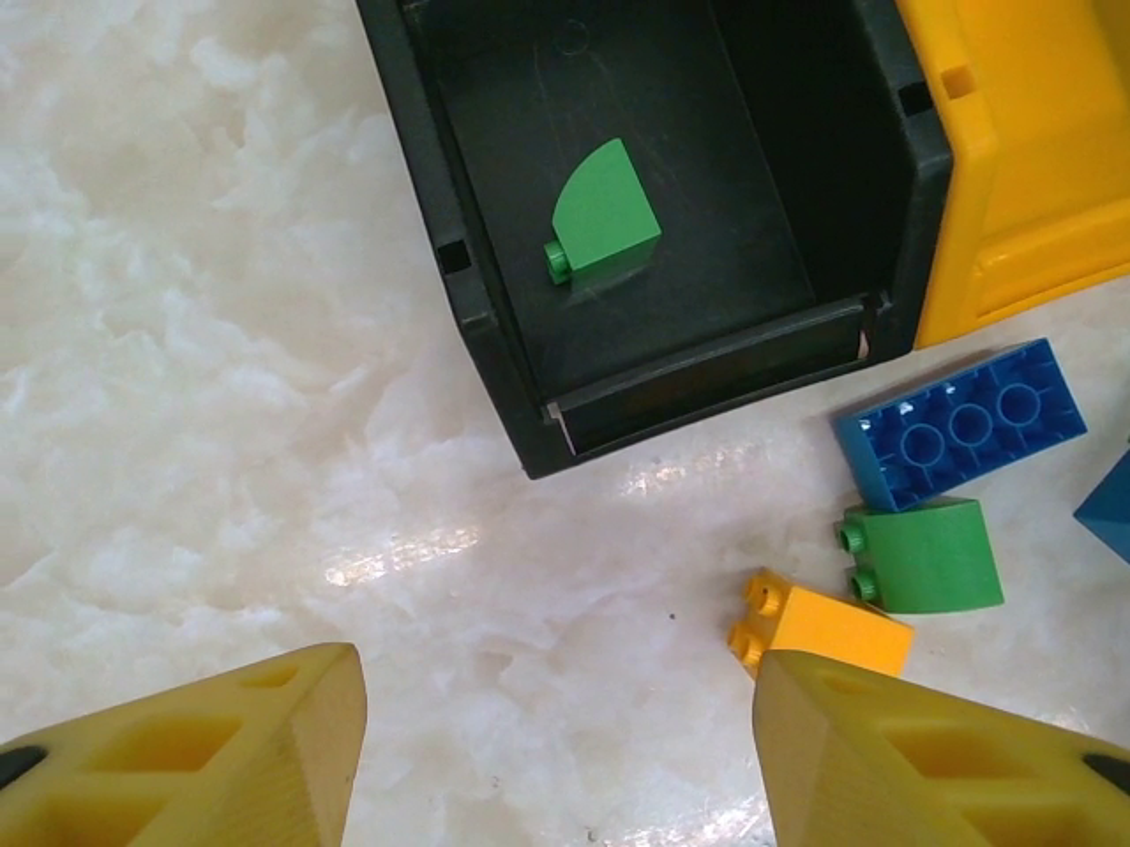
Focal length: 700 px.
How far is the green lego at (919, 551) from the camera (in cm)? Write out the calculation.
True size: about 3.2 cm
Opposite edges: (915, 508), (926, 613)
Apparent size = sqrt((926 - 915)^2 + (613 - 508)^2) = 106 px
Distance from the camera = focal length * true size / apparent size = 700 * 3.2 / 106 = 21.1 cm
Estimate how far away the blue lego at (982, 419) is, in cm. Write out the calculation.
True size: about 6.8 cm
Opposite edges: (853, 471), (1065, 386)
Apparent size = sqrt((1065 - 853)^2 + (471 - 386)^2) = 228 px
Distance from the camera = focal length * true size / apparent size = 700 * 6.8 / 228 = 20.9 cm
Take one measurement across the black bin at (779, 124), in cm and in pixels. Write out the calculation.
True size: about 11.9 cm
Opposite edges: (433, 243), (926, 86)
Apparent size = sqrt((926 - 433)^2 + (243 - 86)^2) = 517 px
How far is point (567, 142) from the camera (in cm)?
23.8
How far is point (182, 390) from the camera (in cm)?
24.1
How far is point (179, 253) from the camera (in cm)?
24.2
